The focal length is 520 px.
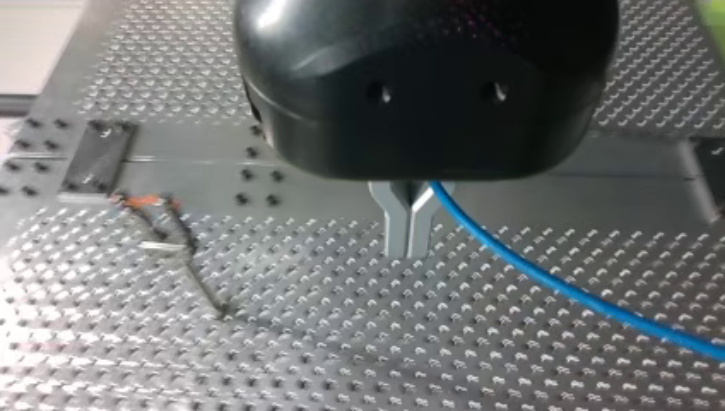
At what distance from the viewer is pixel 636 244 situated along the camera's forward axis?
0.47 metres

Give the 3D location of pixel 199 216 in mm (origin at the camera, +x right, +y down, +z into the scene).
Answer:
(-161, -5, 495)

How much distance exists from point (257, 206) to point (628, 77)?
1.431ft

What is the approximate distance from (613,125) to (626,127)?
1.4 centimetres

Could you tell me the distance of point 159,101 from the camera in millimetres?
580

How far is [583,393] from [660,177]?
0.788 feet

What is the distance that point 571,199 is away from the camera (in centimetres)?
49.9

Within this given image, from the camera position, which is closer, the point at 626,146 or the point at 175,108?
the point at 626,146

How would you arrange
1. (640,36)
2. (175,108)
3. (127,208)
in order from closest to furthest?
(127,208)
(175,108)
(640,36)

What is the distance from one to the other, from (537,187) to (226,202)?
303mm

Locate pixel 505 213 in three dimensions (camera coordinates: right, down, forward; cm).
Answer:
(12.9, -0.8, 49.1)

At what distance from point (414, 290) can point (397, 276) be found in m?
0.02

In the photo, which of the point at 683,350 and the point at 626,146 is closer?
the point at 683,350

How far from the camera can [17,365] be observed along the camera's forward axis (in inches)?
16.54

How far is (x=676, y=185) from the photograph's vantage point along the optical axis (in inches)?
19.92

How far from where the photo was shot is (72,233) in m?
0.49

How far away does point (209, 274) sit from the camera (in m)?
0.46

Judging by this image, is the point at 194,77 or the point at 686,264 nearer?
the point at 686,264

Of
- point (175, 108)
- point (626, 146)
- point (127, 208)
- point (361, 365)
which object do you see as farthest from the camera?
point (175, 108)

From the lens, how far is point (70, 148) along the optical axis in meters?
0.54

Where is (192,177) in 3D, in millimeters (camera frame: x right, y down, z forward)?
(-176, -45, 521)

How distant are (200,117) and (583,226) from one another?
0.41 m

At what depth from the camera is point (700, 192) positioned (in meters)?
0.50
